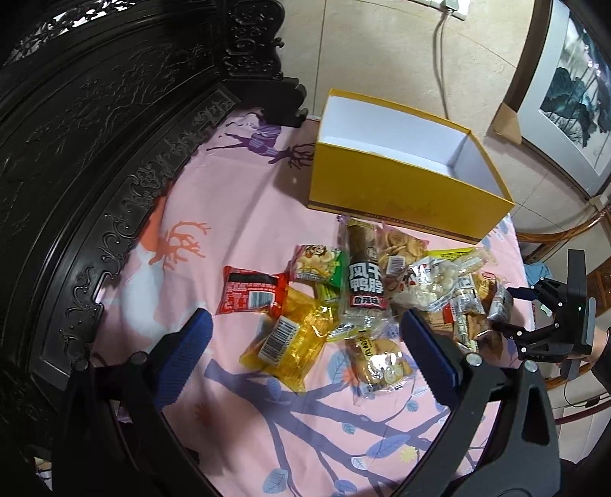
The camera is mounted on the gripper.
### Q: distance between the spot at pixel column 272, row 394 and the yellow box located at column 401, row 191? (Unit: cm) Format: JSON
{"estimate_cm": 30.0}

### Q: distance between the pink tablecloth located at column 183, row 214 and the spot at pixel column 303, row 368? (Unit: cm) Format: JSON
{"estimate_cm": 27.6}

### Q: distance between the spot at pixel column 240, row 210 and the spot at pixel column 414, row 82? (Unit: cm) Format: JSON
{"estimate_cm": 48.5}

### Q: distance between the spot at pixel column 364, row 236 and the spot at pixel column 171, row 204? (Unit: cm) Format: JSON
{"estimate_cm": 29.9}

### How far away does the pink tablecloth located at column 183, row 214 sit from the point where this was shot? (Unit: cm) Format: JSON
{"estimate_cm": 32.7}

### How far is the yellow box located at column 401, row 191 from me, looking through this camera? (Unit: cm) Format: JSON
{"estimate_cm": 29.6}

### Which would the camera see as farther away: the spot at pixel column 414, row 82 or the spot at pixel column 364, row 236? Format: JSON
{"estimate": "spot at pixel column 414, row 82"}

